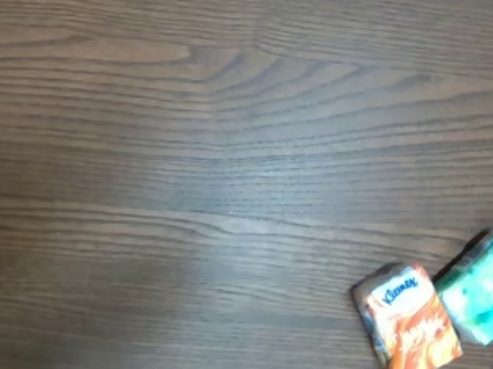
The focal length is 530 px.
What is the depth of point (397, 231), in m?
0.407
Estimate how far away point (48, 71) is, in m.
0.386
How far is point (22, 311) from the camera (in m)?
0.382
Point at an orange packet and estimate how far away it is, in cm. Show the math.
Location: (408, 325)
Opposite edges: (373, 337), (442, 302)
Size in the image = sqrt((442 - 373)**2 + (337 - 302)**2) = 77 px
Physical size ~ 5.5 cm
Depth = focal length * physical size / size in the image = 530 * 5.5 / 77 = 37.9 cm
